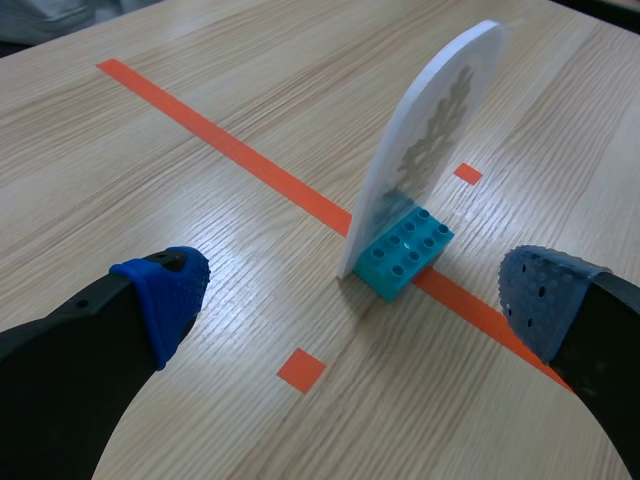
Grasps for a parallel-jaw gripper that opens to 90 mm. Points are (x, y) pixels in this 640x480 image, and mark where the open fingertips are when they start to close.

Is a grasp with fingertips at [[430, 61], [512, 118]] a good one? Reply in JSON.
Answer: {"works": true}

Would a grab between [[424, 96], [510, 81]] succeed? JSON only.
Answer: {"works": false, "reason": "finger_hits_object"}

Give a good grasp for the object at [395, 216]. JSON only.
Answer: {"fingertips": [[403, 85], [470, 128]]}

